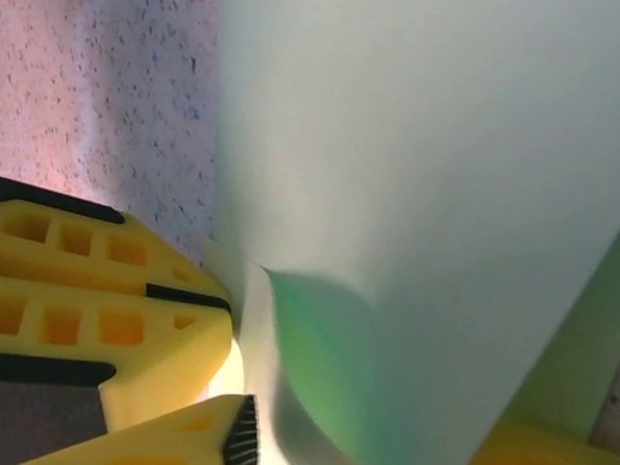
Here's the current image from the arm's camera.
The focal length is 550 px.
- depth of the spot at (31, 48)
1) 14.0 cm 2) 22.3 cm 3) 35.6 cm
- 2
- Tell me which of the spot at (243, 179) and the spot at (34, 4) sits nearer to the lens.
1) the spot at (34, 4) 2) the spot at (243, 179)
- 2
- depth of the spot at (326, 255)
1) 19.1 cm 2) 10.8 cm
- 2
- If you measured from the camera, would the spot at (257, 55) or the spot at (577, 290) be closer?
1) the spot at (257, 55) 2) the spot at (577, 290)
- 2
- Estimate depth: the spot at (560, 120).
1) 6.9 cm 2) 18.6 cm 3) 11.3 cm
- 1
